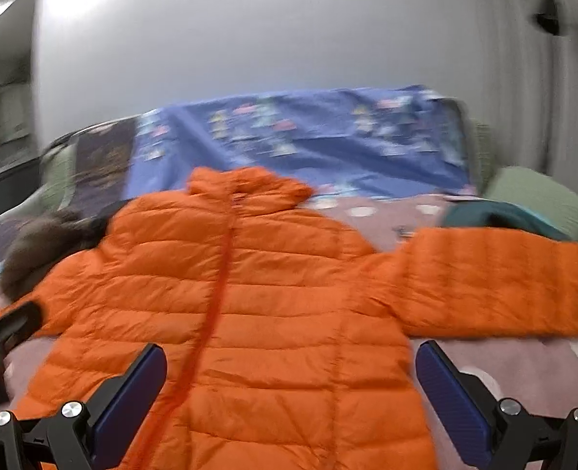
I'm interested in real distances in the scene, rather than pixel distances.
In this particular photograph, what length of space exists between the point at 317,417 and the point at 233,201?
0.353 m

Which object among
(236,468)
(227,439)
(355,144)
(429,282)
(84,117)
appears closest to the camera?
(236,468)

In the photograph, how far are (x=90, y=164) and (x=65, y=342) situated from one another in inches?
50.73

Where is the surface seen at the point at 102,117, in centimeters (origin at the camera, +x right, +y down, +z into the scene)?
(-103.9, -67.7, 134.2)

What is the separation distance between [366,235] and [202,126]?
891 millimetres

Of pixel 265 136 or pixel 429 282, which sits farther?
pixel 265 136

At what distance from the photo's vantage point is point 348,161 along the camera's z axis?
1.158 m

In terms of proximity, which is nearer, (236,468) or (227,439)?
(236,468)

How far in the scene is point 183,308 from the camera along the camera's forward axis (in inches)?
13.66

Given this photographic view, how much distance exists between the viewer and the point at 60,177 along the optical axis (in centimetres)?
125.1

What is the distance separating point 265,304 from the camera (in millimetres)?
354

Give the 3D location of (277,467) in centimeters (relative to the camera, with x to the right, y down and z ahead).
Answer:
(-0.9, 16.5, 16.6)

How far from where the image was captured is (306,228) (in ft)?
1.482

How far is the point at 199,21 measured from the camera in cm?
118.3

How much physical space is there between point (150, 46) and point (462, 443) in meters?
1.765

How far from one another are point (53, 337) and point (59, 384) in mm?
132

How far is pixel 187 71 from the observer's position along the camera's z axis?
126.6 centimetres

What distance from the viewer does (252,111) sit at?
46.78 inches

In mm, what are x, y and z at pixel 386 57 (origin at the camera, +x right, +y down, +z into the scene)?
(469, -877, 1218)

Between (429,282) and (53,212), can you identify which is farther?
(53,212)

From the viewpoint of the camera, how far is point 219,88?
1.290m

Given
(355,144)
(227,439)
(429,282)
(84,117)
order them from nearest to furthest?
(227,439), (429,282), (355,144), (84,117)

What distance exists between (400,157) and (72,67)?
192.3cm
